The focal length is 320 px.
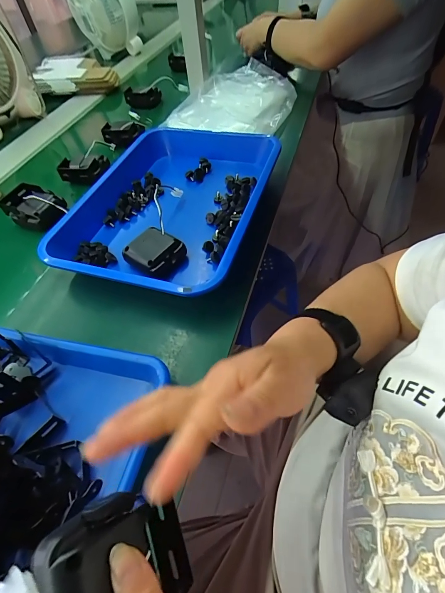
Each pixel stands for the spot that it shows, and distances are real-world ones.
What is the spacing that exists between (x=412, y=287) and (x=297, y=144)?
45.0cm

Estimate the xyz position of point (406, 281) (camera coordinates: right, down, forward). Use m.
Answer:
(0.177, -0.015, 0.304)

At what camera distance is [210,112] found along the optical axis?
68.6 centimetres

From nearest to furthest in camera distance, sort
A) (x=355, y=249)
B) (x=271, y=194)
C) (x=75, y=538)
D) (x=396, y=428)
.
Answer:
(x=75, y=538), (x=396, y=428), (x=271, y=194), (x=355, y=249)

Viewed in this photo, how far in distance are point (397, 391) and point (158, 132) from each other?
22.60 inches

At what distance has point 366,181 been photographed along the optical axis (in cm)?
96.2

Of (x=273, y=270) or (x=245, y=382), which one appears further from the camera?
(x=273, y=270)

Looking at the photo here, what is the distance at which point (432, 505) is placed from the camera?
190mm

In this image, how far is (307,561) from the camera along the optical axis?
31.8cm

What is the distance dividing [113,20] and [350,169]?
89.4 centimetres

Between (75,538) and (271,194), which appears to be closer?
(75,538)

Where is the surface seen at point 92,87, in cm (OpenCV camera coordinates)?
(-35.0, -56.1, 84.7)

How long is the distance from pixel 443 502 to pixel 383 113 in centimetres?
93.7

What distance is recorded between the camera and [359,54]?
0.708 metres

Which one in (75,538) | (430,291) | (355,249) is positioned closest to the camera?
(75,538)

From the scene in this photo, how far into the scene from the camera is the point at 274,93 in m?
0.704

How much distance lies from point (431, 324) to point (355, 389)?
80mm

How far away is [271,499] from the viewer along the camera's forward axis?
0.391 metres

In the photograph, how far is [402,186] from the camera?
3.389 feet

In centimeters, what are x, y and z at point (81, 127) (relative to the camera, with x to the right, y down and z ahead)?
(-42.2, -50.9, 94.7)

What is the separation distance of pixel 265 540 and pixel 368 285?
1.064 ft

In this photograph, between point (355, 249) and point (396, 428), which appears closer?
point (396, 428)

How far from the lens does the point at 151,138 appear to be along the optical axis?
0.598 metres
